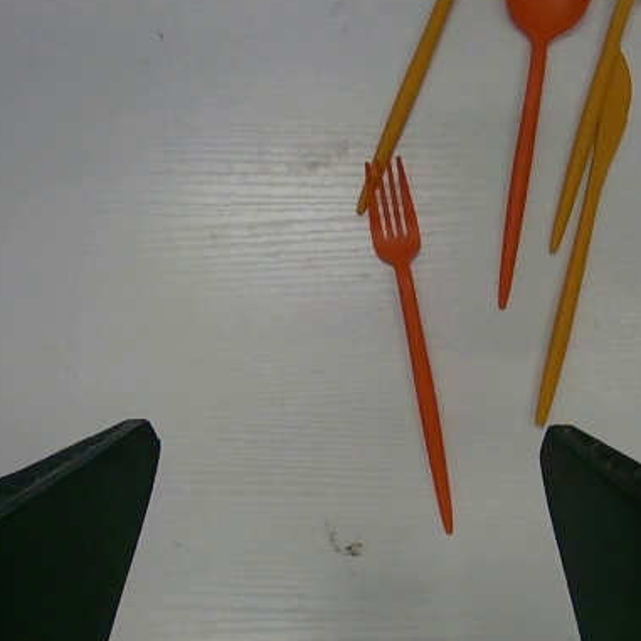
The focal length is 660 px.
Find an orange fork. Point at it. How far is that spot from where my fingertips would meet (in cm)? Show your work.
Where the fingertips would meet: pixel (346, 437), depth ≈ 14.9 cm
Orange fork: pixel (413, 335), depth ≈ 30.8 cm
Ahead = object depth - fingertip depth = 30.8 - 14.9 = 15.9 cm
Right of the fingertips ≈ 2.5 cm
Down from the fingertips ≈ -3.0 cm
Straight-line distance = √(ahead² + right² + down²) = √(15.9² + 2.5² + (-3.0)²) = 16.4 cm
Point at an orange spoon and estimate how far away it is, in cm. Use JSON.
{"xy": [539, 49], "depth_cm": 31.1}
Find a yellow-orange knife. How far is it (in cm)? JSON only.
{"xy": [581, 251], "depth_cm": 31.0}
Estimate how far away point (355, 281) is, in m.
0.314
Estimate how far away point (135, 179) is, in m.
0.319
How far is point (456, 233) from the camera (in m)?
0.314
